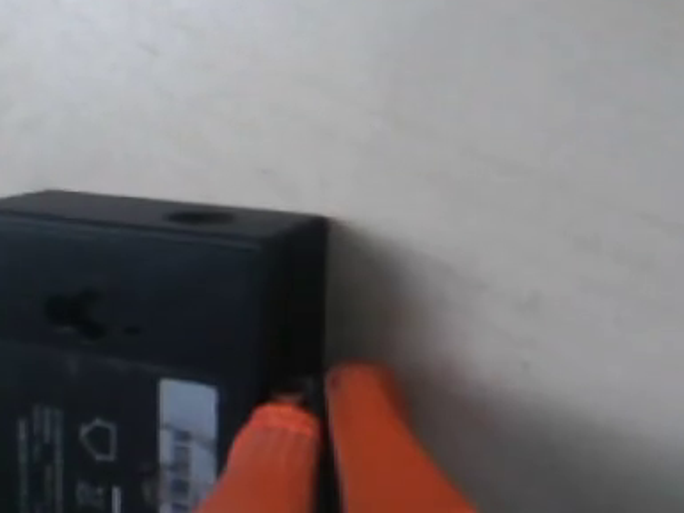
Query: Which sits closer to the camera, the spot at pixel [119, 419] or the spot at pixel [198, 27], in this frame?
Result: spot at pixel [119, 419]
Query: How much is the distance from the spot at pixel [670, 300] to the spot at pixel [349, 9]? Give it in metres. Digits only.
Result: 0.064
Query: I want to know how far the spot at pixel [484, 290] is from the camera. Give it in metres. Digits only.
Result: 0.134
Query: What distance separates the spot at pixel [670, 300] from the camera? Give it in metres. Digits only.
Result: 0.125
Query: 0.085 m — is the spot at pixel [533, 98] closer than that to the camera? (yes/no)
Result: No.
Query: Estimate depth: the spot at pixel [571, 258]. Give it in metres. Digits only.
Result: 0.129
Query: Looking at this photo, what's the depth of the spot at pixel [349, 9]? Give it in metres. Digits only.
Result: 0.135
